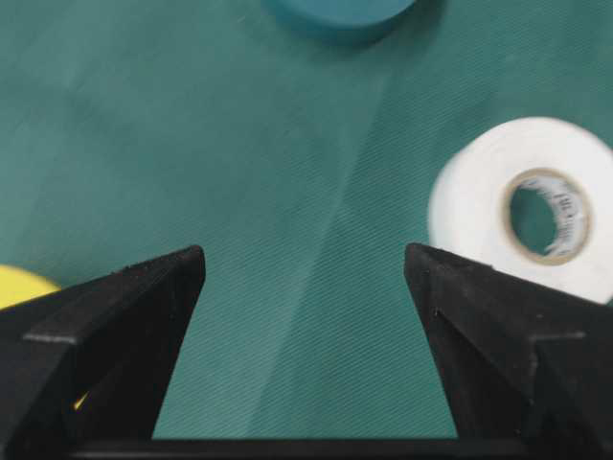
Query: Is the camera more than 0.31 meters away from the spot at pixel column 354, row 297? (Y/N)
Result: N
Query: How far is the spot at pixel column 274, row 45 from the spot at pixel column 471, row 385? A rough figure will do.
Result: 0.17 meters
Query: How much distance separates the camera from the spot at pixel column 153, row 356? A rough figure will do.
Result: 0.13 meters
Query: I need to know if the spot at pixel column 274, row 45 is closer than 0.5 meters to the camera. (Y/N)
Result: Y
Query: What distance is there between the spot at pixel column 351, row 175 and the spot at pixel column 388, row 287? A rough figure will do.
Result: 0.05 meters
